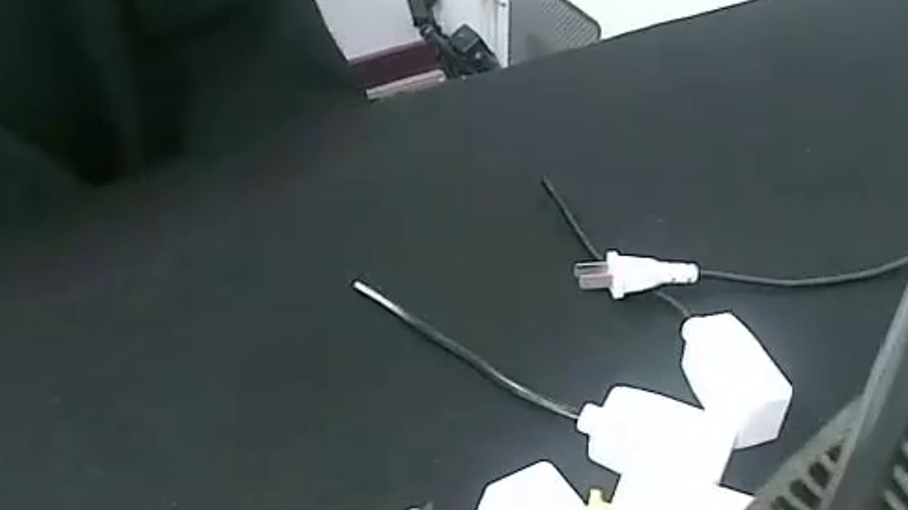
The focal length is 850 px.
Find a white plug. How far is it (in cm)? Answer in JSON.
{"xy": [619, 273], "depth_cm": 35.4}
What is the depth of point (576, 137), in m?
0.422
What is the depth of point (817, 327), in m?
0.343
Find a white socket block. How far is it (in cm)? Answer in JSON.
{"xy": [740, 385], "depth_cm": 30.7}
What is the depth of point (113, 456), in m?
0.321
